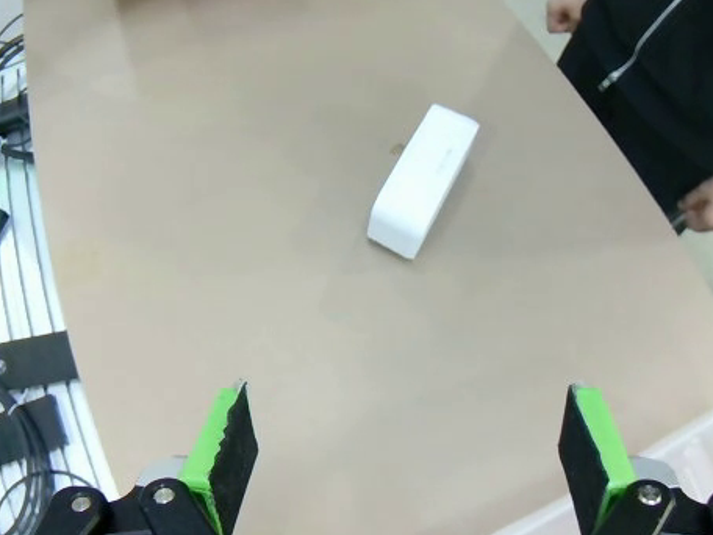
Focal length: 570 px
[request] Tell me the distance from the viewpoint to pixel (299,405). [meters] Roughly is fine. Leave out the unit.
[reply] 0.46
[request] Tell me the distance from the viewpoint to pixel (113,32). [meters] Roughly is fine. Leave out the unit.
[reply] 0.61
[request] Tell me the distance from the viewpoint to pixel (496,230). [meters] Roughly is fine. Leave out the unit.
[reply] 0.53
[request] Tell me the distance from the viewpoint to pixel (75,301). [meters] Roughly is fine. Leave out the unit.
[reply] 0.48
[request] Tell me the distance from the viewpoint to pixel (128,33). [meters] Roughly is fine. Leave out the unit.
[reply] 0.61
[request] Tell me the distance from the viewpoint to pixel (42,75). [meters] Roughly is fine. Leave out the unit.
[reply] 0.58
